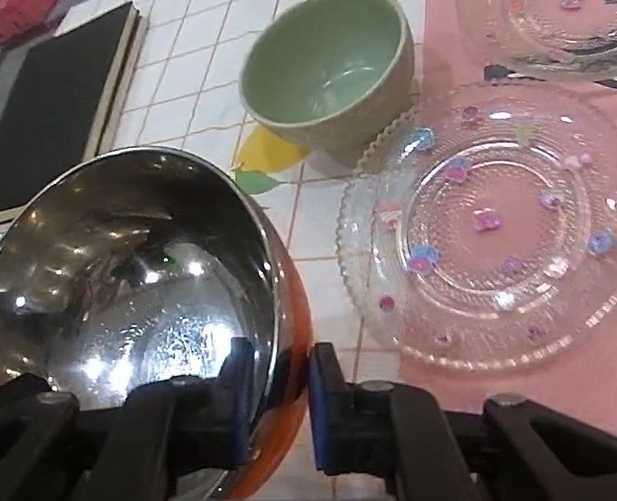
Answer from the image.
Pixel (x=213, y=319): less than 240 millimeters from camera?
Yep.
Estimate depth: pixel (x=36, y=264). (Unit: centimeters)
18.8 centimeters.
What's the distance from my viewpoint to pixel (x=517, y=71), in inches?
11.9 inches.
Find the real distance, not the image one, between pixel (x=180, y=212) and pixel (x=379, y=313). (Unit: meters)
0.132 meters.
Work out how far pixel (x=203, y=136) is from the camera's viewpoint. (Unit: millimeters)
400 millimeters.
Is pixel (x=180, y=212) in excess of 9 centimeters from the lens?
Yep.
